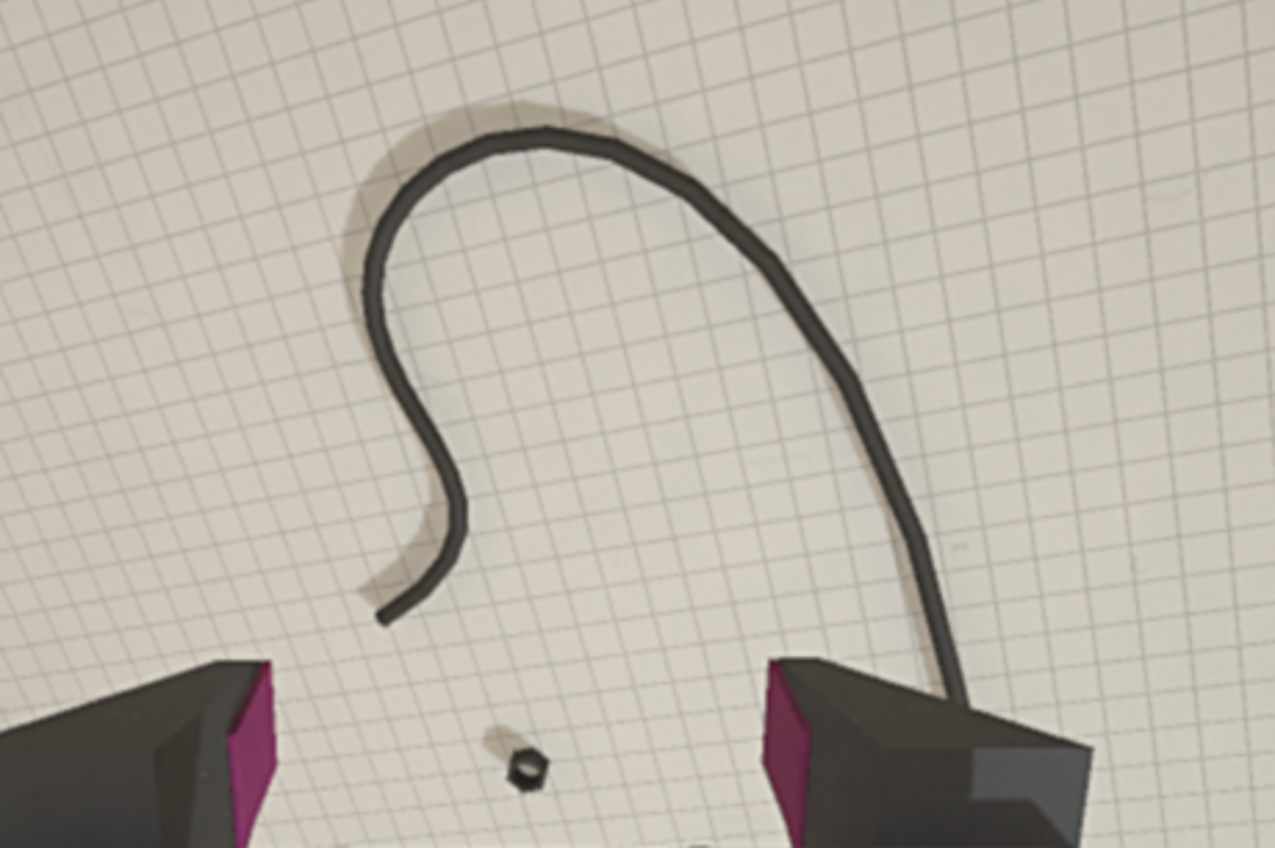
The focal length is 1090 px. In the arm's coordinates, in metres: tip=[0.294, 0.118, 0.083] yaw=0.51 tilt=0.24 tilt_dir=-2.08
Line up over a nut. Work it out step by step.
Nut: pixel (522, 777)
Where the gripper would land: (606, 455)
Offset right in the picture ≈ -0.019 m
Offset up in the picture ≈ -0.089 m
Picture right, in the arm's axes = (cos(yaw), sin(yaw)) = (cos(0.51), sin(0.51)) = (0.873, 0.488)
Picture up, in the arm's axes = (-sin(yaw), cos(yaw)) = (-0.488, 0.873)
Move = offset right × picture right + offset up × picture up = -0.019 × (0.873, 0.488) + (-0.089) × (-0.488, 0.873) = (0.027, -0.087) m
Target = tip + move = (0.294, 0.118) + (0.027, -0.087) = (0.321, 0.031) m
Length of the move = √(0.027² + (-0.087)²) = 0.091 m
Lined up already (within 0.02 m)? 0.091 ≥ 0.02, so no
